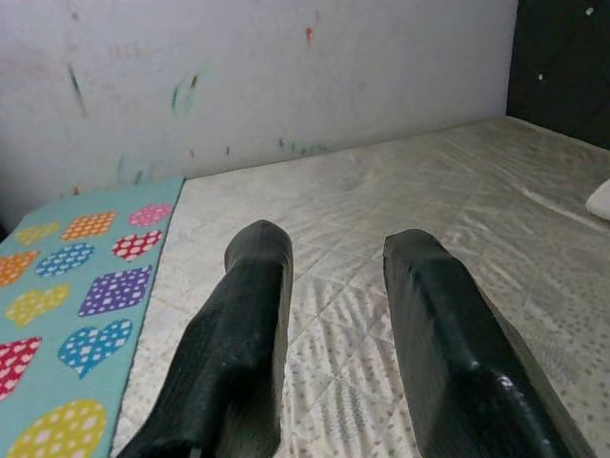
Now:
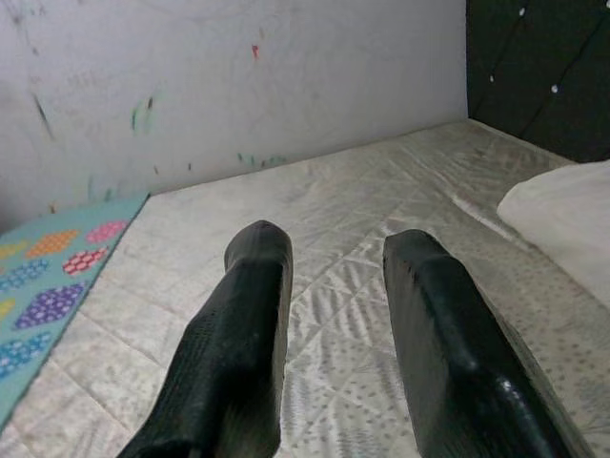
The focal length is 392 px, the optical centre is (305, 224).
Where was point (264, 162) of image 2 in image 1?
[304, 150]
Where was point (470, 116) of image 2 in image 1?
[509, 114]
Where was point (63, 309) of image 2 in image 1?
[133, 295]
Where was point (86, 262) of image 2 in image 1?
[139, 246]
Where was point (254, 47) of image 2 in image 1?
[308, 30]
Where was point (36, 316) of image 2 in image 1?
[103, 302]
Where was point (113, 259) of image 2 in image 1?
[168, 243]
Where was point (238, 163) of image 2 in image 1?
[278, 150]
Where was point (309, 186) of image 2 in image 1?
[364, 175]
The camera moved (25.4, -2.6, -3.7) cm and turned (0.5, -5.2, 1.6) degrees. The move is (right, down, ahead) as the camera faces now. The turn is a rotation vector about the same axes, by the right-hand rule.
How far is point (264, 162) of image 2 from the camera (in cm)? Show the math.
Same point in image 1: (304, 150)
Lens distortion: small
With the camera's turn undone = (304, 150) rotated by (-0.5, 5.2, -1.6) degrees = (338, 153)
Shift in x = 338 − 264 = 74 px
Pixels from centre = 338 − 305 = 33 px
Depth = (focal length × move right − pixels from centre × move ahead) / shift = (392 × 25.4 − 33 × (-3.7)) / 74 = (9956.8 − (-122.1)) / 74 = 10078.9 / 74 = 136.2 cm
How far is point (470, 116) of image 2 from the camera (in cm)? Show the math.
Same point in image 1: (509, 114)
Lens distortion: small
With the camera's turn undone = (509, 114) rotated by (-0.5, 5.2, -1.6) degrees = (553, 105)
Shift in x = 553 − 470 = 83 px
Pixels from centre = 553 − 305 = 248 px
Depth = (focal length × move right − pixels from centre × move ahead) / shift = (392 × 25.4 − 248 × (-3.7)) / 83 = (9956.8 − (-917.6)) / 83 = 10874.4 / 83 = 131.0 cm
